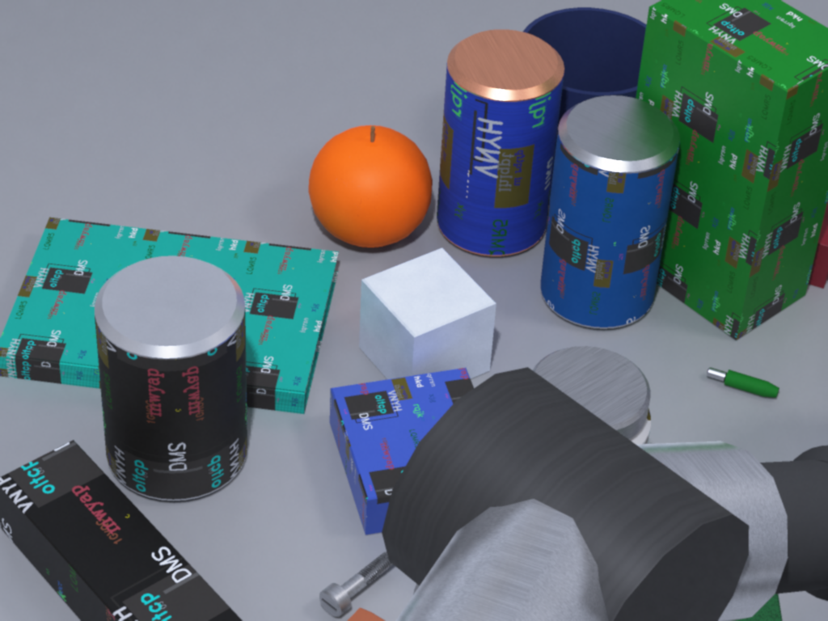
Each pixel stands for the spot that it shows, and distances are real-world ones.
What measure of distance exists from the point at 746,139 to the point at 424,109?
0.940 feet

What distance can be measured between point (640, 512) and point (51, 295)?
60.5 cm

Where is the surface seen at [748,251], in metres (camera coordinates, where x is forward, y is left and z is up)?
(1.130, -0.183, 0.033)

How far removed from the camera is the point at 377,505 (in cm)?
104.0

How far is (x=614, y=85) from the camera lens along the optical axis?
51.08 inches

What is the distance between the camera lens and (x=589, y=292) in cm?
115.2

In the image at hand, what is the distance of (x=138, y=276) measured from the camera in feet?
3.369

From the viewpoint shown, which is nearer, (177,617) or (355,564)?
(177,617)

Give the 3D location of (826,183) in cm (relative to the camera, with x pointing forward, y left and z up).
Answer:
(114.2, -22.9, 7.0)

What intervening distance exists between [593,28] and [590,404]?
0.378m

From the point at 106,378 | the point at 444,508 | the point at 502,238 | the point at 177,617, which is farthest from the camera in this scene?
the point at 502,238

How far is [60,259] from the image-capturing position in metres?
1.174

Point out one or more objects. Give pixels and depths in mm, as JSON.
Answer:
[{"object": "block", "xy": [426, 318], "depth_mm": 1097}]

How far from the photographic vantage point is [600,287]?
1148 millimetres

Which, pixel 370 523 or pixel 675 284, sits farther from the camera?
pixel 675 284

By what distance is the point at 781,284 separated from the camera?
117.2 centimetres

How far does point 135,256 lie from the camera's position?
1.178m

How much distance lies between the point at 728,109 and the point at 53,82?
1.513ft
